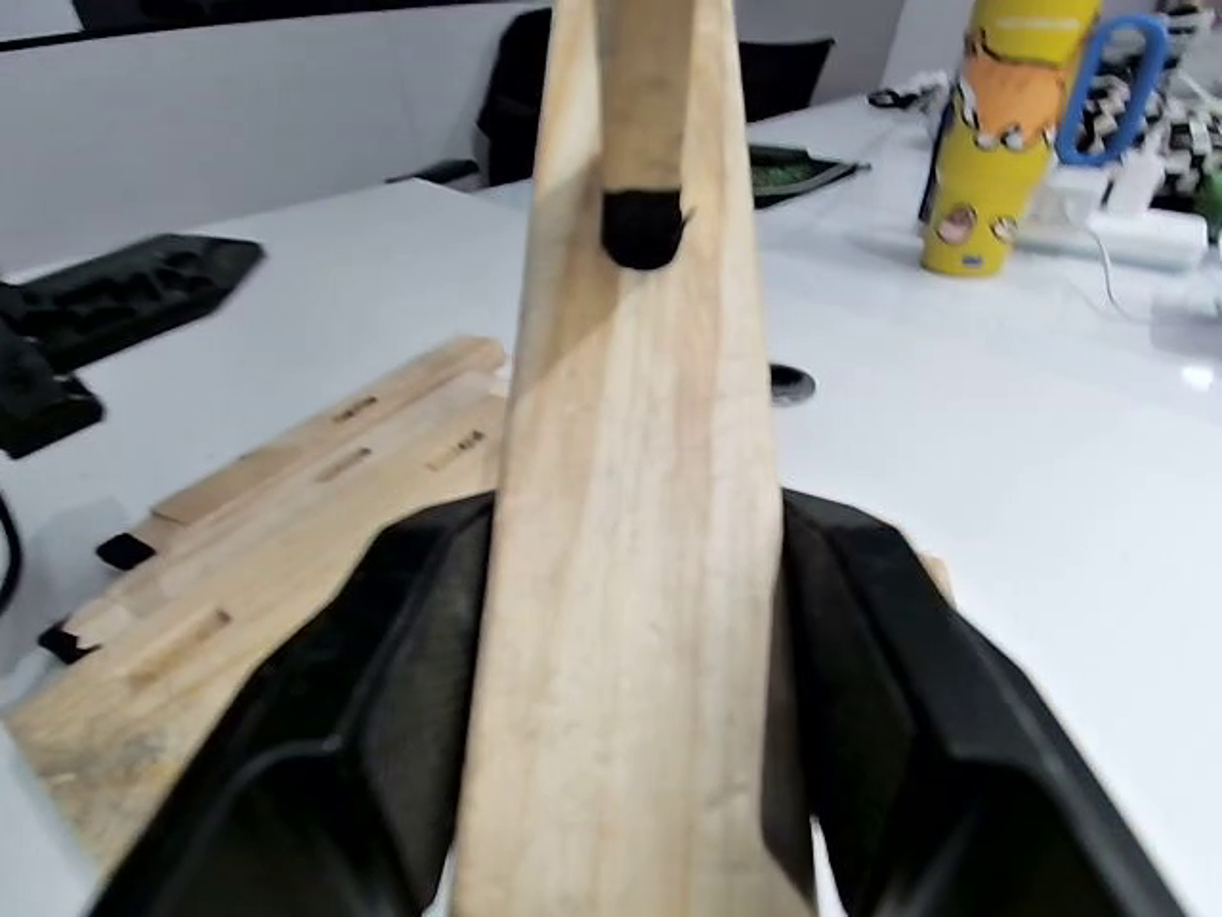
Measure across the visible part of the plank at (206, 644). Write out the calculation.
Physical size ≈ 26.7 cm
Edges: (52, 800), (475, 375)
Size in the image = sqrt((475 - 52)^2 + (800 - 375)^2) = 600 px
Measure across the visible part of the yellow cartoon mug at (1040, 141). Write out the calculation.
Physical size ≈ 12.3 cm
Edges: (951, 119), (1112, 160)
Size in the image = sqrt((1112 - 951)^2 + (160 - 119)^2) = 166 px
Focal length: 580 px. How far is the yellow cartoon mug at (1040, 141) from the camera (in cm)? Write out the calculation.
Depth = focal length * physical size / size in the image = 580 * 12.3 / 166 = 43.0 cm
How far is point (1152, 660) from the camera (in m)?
0.216
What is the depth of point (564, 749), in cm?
6.9
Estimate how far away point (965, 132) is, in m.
0.456
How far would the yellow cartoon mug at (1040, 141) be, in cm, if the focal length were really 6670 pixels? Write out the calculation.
Depth = focal length * physical size / size in the image = 6670 * 12.3 / 166 = 494.2 cm
